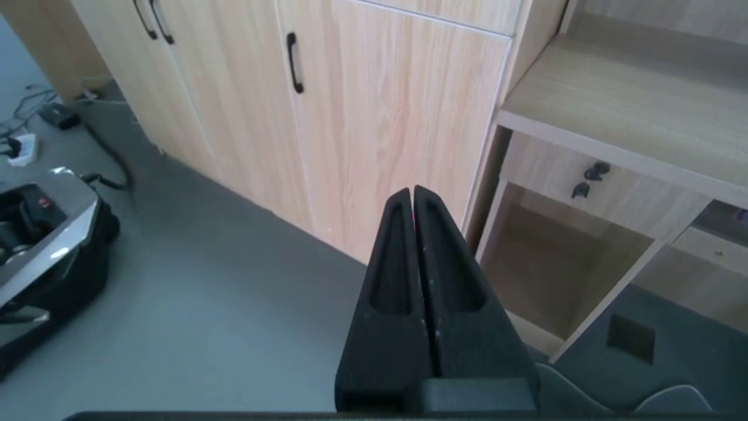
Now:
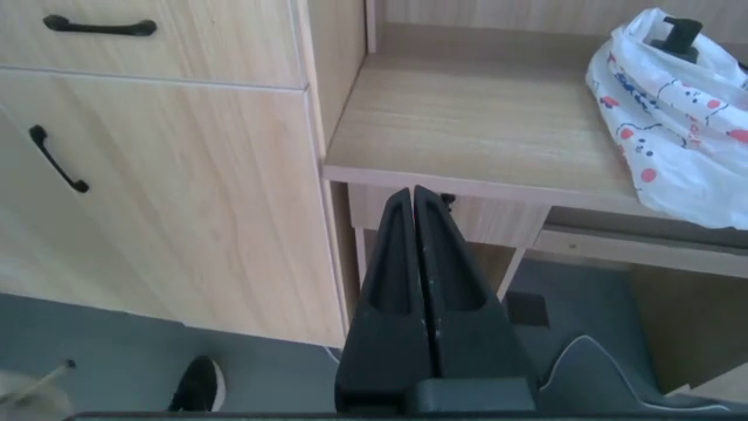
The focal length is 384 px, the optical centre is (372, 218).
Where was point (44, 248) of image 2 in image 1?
[246, 136]
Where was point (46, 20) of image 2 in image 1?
out of view
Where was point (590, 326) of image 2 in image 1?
[699, 379]
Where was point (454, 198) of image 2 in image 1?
[609, 168]
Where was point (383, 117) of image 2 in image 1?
[561, 87]
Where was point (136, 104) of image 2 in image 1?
[371, 26]
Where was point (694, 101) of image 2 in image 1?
out of view
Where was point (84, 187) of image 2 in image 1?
[301, 89]
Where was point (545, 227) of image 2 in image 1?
[694, 224]
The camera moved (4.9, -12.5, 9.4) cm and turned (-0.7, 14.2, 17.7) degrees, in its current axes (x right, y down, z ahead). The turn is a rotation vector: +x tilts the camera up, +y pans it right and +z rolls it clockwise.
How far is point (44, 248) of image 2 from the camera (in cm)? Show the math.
Match in image 1: (246, 136)
Lens distortion: small
Without the rotation = (246, 136) rotated by (0.7, -14.2, -17.7) degrees = (106, 184)
Disparity in y = 184 - 248 = -64 px
Pixels from centre = 184 - 218 = -34 px
Depth = (focal length * move down - pixels from centre * move ahead) / disparity = (384 * (-12.5) - (-34) * 9.4) / (-64) = (-4800 - (-319.6)) / (-64) = -4480.4 / (-64) = 70.0 cm
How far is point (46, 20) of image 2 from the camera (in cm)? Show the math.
Match in image 1: out of view, so can't triangulate
Estimated depth ~ 36.9 cm
